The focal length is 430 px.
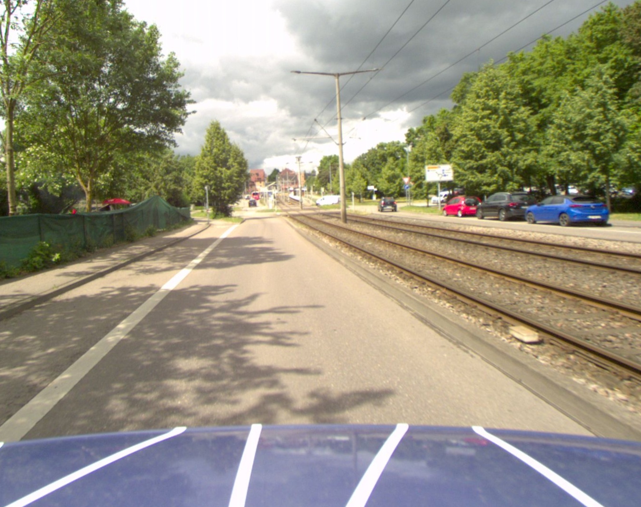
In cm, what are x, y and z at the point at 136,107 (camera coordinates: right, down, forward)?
(-638, -500, 1371)

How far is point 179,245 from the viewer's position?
705 inches

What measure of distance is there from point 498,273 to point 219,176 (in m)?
33.4

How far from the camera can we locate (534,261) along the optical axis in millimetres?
11639

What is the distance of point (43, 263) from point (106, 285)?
8.66 feet

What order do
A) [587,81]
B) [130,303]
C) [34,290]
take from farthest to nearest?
[587,81] → [34,290] → [130,303]

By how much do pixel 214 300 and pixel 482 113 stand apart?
98.4ft

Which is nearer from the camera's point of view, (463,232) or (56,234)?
(56,234)

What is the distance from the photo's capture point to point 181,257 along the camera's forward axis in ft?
45.4

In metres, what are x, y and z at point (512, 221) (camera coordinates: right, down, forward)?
(11.00, -2.03, 27.32)

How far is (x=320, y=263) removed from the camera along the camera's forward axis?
12.2 metres

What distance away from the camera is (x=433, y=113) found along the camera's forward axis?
59.2 metres

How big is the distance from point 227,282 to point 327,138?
71.9ft

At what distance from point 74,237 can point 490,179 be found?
28.8 m

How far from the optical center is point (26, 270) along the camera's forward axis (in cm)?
952

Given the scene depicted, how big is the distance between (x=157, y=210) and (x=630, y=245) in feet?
64.0

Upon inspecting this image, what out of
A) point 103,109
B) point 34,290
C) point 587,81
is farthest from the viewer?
point 587,81

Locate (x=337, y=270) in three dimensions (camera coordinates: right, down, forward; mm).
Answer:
(330, 374, 11000)

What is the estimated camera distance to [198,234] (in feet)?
76.3

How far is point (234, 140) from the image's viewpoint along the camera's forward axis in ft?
137

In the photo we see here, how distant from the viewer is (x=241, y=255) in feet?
46.0

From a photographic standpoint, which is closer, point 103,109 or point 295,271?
point 295,271

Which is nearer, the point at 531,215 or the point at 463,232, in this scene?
the point at 463,232
